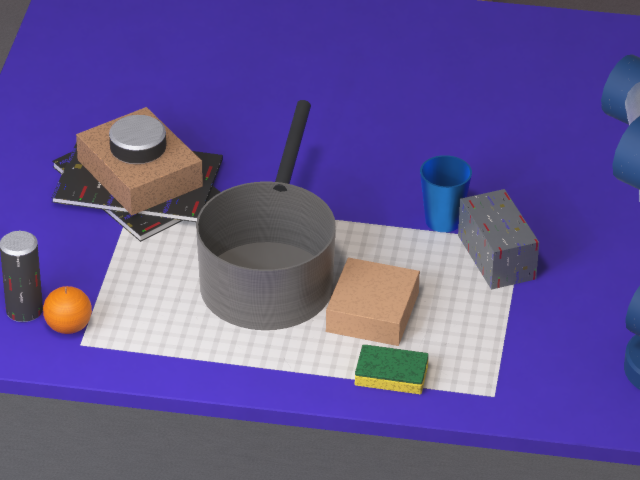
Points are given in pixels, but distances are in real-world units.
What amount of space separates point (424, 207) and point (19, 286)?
2.056 feet

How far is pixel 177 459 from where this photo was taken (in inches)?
181.03

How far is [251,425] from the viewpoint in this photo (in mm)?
4668

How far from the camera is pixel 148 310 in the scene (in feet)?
11.854

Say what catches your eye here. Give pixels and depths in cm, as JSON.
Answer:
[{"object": "box", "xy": [372, 301], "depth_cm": 356.6}]

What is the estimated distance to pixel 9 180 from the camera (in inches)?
151.16

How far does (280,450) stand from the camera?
4.618 m

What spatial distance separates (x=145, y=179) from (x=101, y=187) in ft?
0.320

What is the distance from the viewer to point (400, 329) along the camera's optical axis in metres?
3.547

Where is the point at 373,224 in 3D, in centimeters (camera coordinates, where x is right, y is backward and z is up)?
(8.0, -376.6, 2.3)

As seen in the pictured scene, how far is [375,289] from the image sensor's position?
3.586 meters

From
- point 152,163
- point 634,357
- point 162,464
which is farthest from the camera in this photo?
point 162,464

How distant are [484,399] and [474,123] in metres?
0.629

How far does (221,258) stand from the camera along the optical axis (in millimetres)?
3696

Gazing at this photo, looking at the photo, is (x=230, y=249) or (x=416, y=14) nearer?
(x=230, y=249)

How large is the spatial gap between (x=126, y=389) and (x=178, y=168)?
1.353ft

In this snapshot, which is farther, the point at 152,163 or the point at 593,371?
the point at 152,163

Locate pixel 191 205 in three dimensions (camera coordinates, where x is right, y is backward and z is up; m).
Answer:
(-0.193, -3.762, 0.052)
